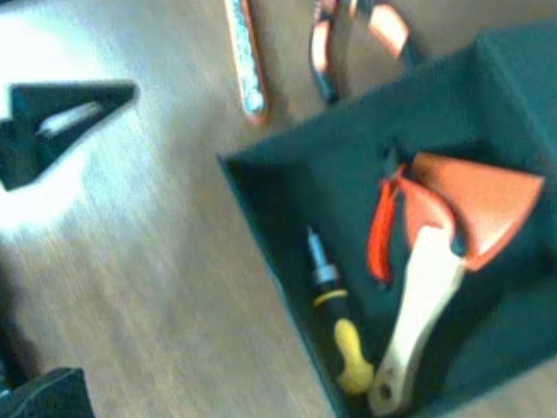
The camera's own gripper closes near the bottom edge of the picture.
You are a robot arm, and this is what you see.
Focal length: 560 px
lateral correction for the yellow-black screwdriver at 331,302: Left.
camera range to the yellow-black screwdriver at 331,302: 38.6 cm.
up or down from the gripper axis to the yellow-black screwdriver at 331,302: Down.
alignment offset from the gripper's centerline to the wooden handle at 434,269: 5.0 cm right, 13.0 cm down.
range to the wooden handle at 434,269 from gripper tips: 28.7 cm.
